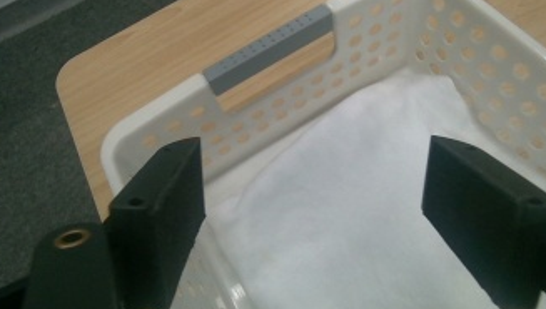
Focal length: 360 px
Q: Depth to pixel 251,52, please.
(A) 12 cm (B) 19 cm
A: (B)
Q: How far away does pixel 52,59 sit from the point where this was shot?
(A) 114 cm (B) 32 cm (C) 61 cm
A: (A)
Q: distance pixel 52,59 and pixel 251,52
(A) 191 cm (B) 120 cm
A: (B)
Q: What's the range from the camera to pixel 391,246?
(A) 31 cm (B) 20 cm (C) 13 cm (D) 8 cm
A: (B)
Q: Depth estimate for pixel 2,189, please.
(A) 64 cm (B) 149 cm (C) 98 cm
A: (C)
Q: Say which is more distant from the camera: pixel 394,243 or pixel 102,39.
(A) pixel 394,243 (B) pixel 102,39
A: (B)
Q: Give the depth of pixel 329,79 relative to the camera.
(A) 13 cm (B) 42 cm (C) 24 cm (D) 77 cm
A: (C)
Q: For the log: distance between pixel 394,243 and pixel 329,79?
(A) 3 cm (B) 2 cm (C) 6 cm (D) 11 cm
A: (D)
